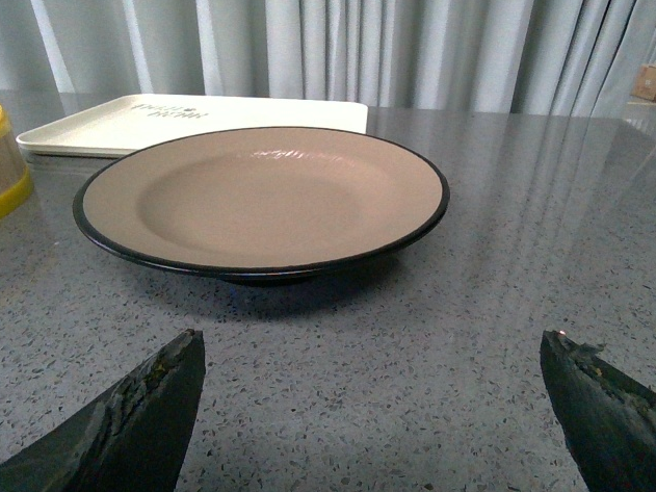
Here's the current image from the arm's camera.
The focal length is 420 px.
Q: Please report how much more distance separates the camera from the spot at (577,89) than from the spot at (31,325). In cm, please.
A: Close to 42 cm.
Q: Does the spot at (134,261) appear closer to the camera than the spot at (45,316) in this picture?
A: yep
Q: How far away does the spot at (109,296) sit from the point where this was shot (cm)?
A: Estimated at 23 cm.
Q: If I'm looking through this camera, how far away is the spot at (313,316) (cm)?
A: Close to 22 cm.
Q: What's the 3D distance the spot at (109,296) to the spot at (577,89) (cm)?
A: 70 cm
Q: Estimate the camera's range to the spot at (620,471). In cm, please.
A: Close to 7 cm.
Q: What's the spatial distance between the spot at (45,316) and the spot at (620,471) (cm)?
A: Approximately 25 cm.
